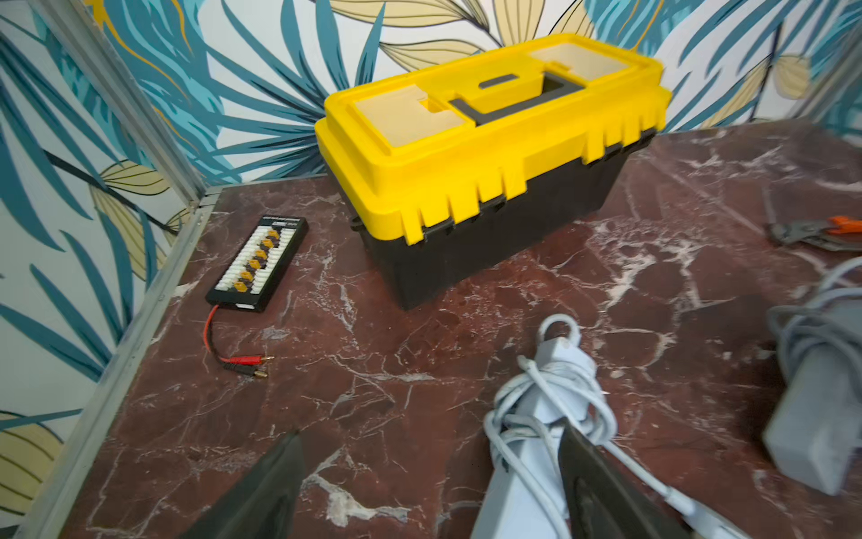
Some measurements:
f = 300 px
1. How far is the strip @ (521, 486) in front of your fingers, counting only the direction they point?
about 2.4 inches
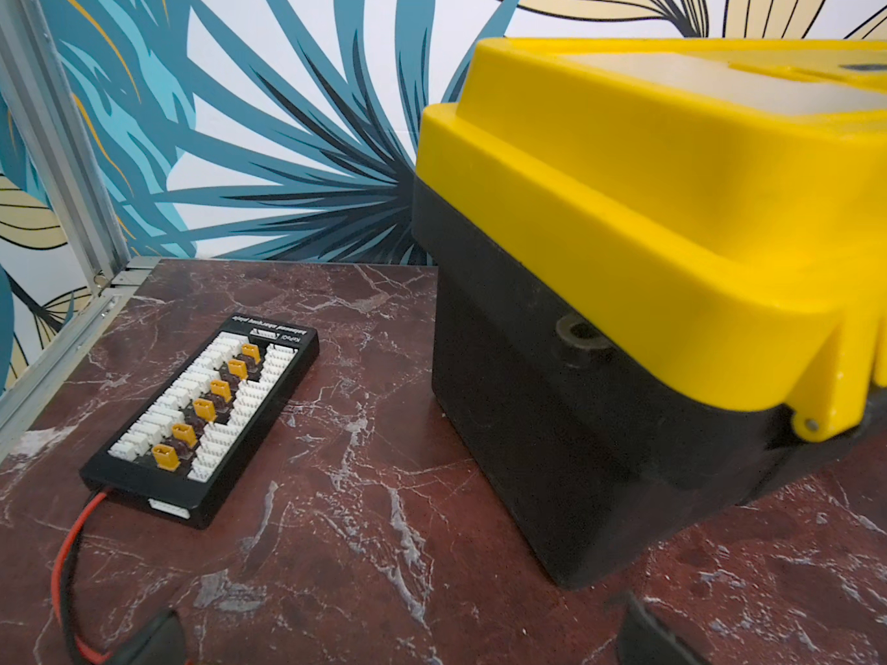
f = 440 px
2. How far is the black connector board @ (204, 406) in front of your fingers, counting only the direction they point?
about 5.9 inches
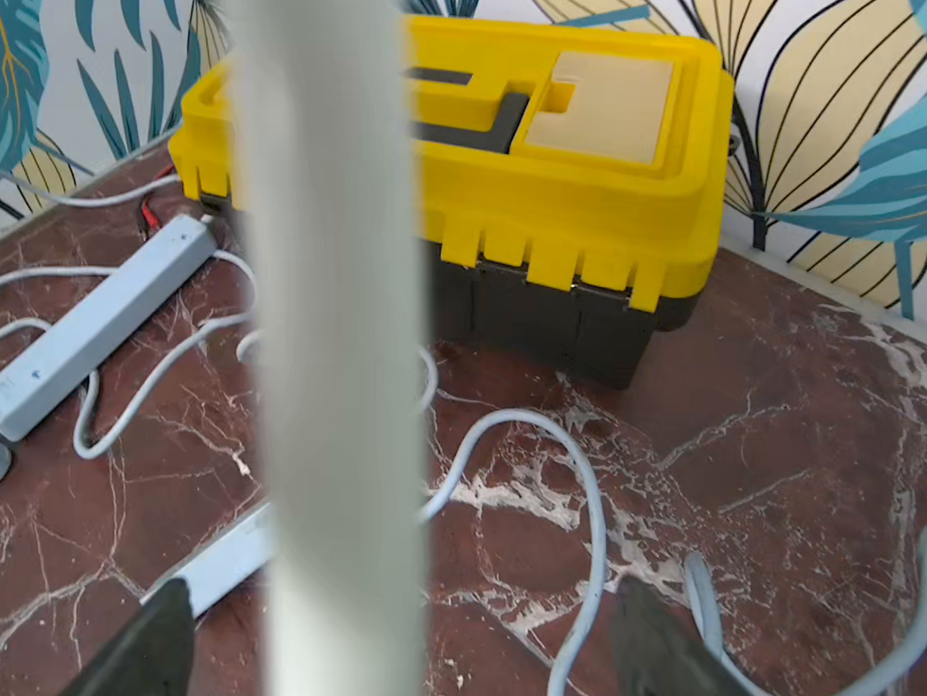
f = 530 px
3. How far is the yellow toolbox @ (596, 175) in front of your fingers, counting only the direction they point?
about 8.2 inches
